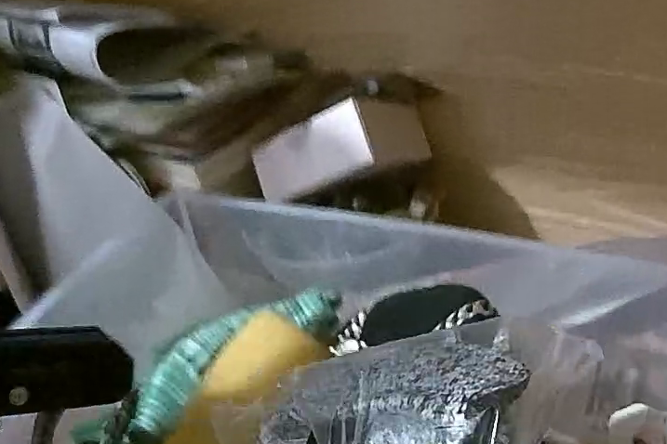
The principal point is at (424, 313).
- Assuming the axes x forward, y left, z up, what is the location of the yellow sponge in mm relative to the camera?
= 174, 45, -12
